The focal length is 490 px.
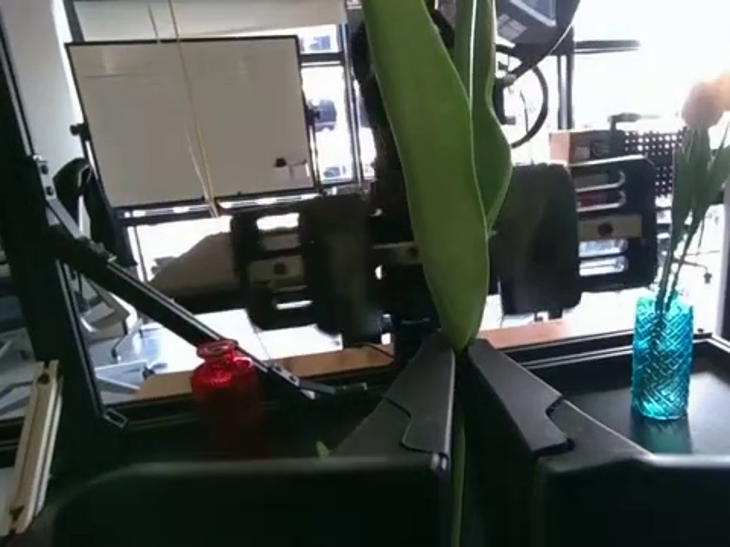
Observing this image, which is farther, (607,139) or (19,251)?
(607,139)

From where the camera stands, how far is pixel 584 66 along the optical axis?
11.026 ft

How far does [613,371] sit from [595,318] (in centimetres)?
15.5

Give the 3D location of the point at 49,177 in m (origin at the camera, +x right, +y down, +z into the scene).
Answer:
(-0.295, -0.091, 0.498)

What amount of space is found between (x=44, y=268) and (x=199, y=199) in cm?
260.2

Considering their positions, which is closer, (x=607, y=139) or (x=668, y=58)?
(x=607, y=139)

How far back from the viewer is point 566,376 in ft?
1.85

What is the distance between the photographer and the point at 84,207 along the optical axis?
7.711 feet

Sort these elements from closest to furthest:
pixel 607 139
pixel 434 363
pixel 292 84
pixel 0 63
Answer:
pixel 434 363 → pixel 0 63 → pixel 607 139 → pixel 292 84

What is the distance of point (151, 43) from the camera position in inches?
109.39

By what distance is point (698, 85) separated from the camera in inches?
14.09

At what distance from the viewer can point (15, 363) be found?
2.97m

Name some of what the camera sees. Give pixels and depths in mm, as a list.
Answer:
- long leaf (449, 183): 98 mm

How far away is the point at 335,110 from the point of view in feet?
10.01

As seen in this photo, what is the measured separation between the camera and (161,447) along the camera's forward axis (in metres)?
0.54

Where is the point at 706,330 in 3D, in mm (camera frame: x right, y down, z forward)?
(441, 74, 591)

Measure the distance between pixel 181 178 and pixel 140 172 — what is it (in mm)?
220

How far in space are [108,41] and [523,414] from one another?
3299mm
